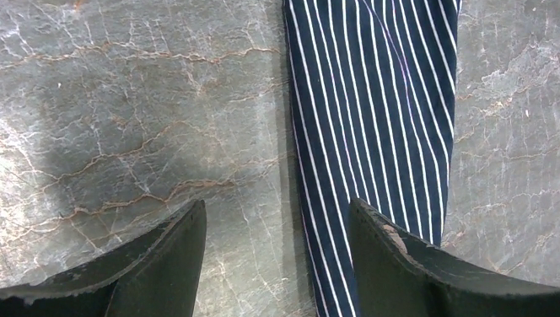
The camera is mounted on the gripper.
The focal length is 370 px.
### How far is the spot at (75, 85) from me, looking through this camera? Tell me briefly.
It's about 5.3 inches away.

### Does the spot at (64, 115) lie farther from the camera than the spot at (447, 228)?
no

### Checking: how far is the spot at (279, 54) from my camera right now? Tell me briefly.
Close to 6.8 inches.

